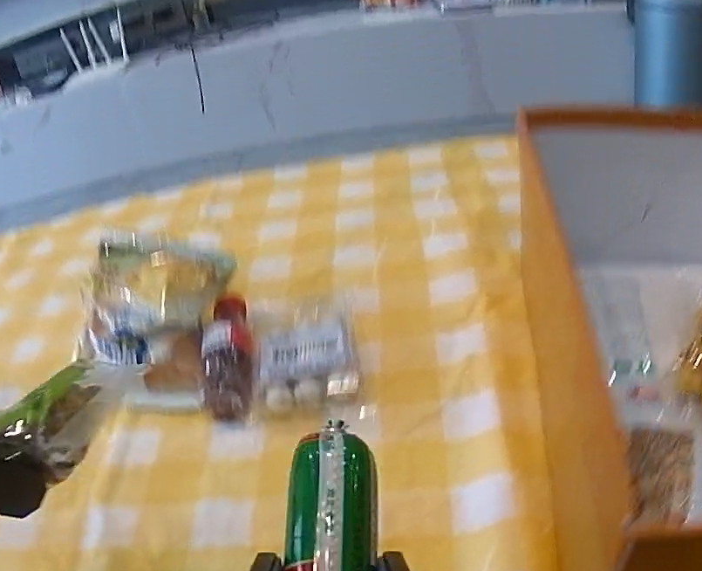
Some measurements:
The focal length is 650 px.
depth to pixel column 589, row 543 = 19 centimeters
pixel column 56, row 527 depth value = 32 centimeters
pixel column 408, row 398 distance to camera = 35 centimeters
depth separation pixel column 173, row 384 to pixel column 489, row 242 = 9 centimeters
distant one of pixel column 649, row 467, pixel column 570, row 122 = Pixel column 570, row 122
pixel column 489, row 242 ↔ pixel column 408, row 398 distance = 16 centimeters
